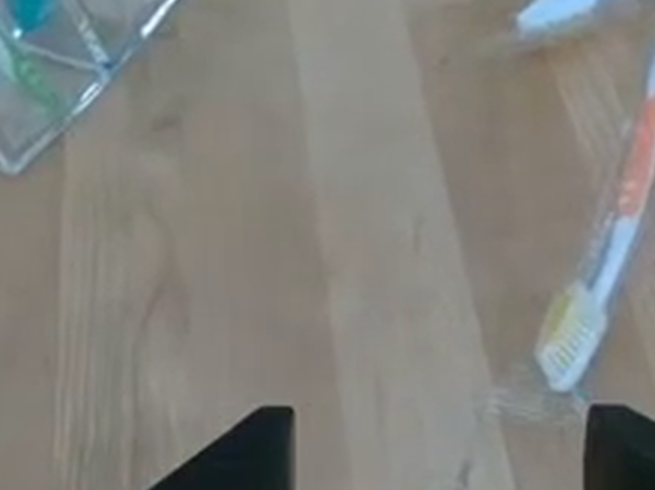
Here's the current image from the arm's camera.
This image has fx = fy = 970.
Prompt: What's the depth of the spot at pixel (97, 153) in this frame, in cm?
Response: About 37.6 cm

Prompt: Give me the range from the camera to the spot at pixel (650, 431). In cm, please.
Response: About 9.6 cm

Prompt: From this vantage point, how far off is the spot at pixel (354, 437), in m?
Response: About 0.293 m

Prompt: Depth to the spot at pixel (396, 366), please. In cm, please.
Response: About 30.4 cm

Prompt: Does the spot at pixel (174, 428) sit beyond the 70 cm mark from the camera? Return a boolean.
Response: False

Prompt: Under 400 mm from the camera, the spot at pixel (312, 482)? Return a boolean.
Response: True

